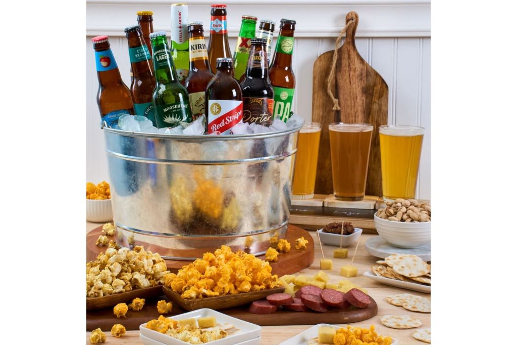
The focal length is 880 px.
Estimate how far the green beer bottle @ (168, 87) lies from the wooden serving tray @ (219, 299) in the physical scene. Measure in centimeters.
About 44.0 cm.
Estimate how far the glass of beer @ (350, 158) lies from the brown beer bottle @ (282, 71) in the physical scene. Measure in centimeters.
About 35.0 cm.
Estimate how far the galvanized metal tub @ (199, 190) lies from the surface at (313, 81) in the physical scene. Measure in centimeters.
About 70.5 cm.
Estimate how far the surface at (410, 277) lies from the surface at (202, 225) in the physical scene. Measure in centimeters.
About 39.3 cm.
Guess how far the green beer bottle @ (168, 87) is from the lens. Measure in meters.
About 1.682 m.
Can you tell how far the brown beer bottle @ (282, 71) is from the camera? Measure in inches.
About 71.1 in.
